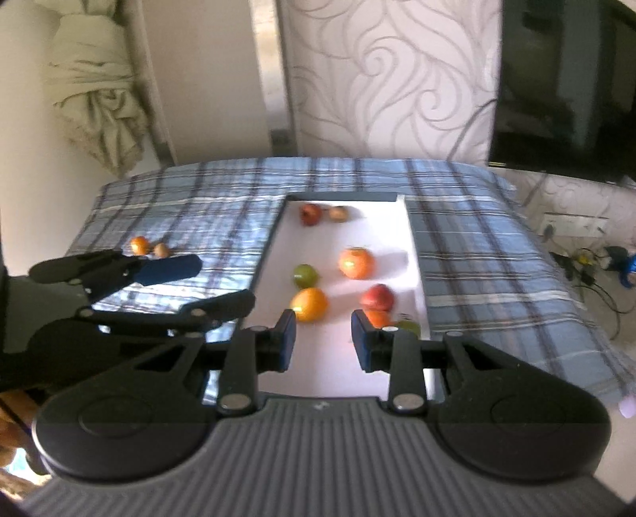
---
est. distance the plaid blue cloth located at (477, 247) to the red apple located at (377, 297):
19.4 cm
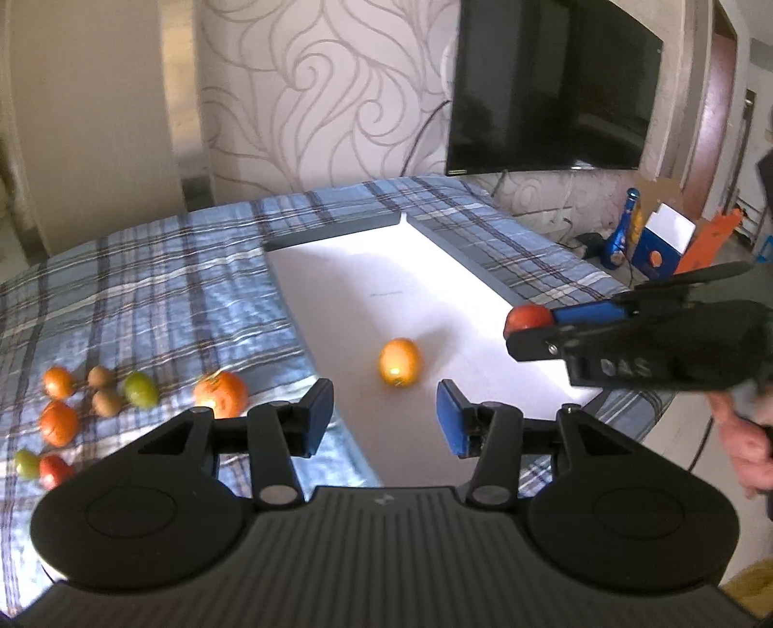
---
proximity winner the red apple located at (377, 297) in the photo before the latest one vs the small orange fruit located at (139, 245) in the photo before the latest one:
The red apple
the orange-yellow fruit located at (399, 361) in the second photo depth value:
24.8 cm
